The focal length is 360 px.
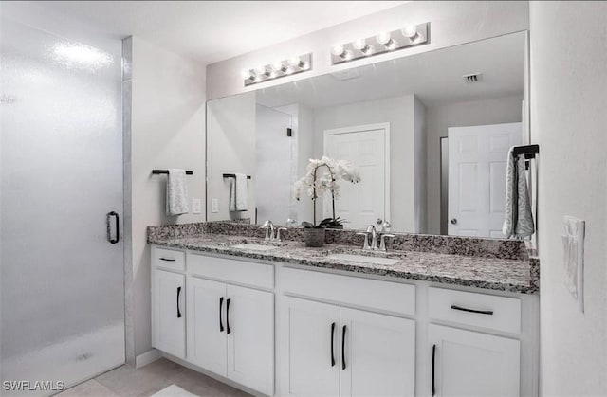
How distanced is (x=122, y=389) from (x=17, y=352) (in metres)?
0.61

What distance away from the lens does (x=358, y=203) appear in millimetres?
2277

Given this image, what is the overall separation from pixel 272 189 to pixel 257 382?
4.29ft

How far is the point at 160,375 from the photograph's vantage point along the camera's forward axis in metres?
2.36

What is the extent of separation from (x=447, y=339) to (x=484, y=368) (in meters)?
0.15

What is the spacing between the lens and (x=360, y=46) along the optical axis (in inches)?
86.7

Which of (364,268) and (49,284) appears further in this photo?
(49,284)

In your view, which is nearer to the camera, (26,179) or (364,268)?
(364,268)

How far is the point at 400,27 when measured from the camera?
82.3 inches

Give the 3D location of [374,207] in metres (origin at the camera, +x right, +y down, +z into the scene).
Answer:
(0.44, 0.05, 2.23)

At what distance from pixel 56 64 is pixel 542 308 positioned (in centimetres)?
274

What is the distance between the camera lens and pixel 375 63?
2203mm

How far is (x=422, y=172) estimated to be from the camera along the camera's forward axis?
2080 millimetres

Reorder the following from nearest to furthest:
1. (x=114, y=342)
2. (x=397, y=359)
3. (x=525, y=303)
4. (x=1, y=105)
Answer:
(x=525, y=303) → (x=397, y=359) → (x=1, y=105) → (x=114, y=342)

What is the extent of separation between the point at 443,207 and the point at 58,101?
92.8 inches

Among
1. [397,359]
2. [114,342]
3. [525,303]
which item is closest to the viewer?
[525,303]

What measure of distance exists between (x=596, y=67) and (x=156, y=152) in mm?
2662

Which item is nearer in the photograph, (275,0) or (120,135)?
(275,0)

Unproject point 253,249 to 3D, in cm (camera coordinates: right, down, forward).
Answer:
(-29, 30, 211)

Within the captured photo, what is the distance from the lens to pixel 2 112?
195 cm

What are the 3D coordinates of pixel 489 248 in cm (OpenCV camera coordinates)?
(97, 26, 188)

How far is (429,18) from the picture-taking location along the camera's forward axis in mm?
2008

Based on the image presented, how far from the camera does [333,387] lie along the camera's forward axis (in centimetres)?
171
